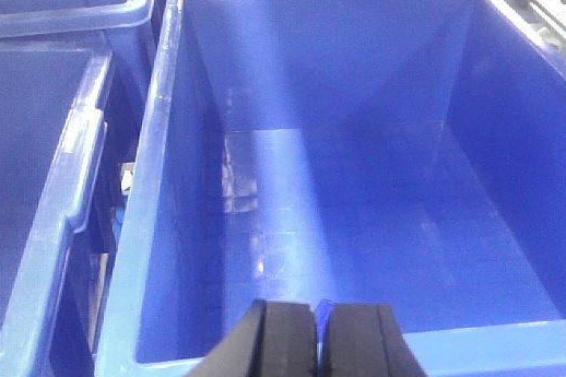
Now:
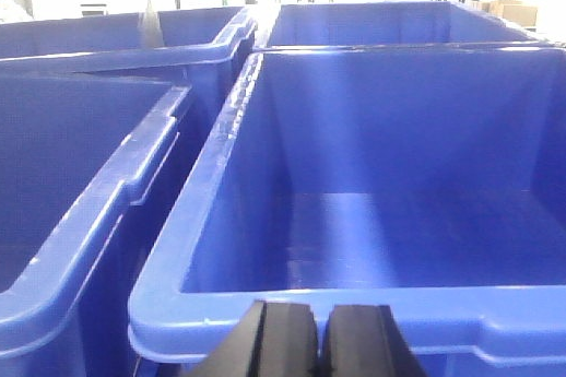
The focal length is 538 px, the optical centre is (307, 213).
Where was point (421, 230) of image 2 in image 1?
[345, 171]
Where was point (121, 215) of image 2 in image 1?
[69, 249]
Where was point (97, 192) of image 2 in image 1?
[42, 239]
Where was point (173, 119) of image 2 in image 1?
[98, 113]
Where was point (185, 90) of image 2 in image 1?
[105, 62]
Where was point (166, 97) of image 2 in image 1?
[88, 77]
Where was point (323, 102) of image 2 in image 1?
[249, 43]
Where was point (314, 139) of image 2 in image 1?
[241, 80]
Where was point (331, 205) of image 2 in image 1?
[261, 145]
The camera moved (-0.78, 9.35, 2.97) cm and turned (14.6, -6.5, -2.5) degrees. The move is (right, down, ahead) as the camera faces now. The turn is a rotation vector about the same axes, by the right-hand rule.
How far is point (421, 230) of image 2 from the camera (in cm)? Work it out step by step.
Same point in image 1: (345, 171)
Lens distortion: small
Corrected for the turn = (345, 171) rotated by (-14.6, 6.5, 2.5) degrees = (407, 313)
Disparity in y = 313 − 230 = 83 px
Pixels from centre = 313 − 213 = 100 px
Depth = (focal length × move down − pixels from centre × move ahead) ÷ disparity = (538 × 9.35 − 100 × 2.97) ÷ 83 = (5030.3 − 297) ÷ 83 = 4733.3 ÷ 83 = 57.0 cm
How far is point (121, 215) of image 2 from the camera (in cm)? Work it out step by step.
Same point in image 1: (69, 249)
Lens distortion: small
Corrected for the turn = (69, 249) rotated by (-14.6, 6.5, 2.5) degrees = (125, 378)
Disparity in y = 378 − 215 = 163 px
Pixels from centre = 378 − 213 = 165 px
Depth = (focal length × move down − pixels from centre × move ahead) ÷ disparity = (538 × 9.35 − 165 × 2.97) ÷ 163 = (5030.3 − 490.05) ÷ 163 = 4540.25 ÷ 163 = 27.9 cm
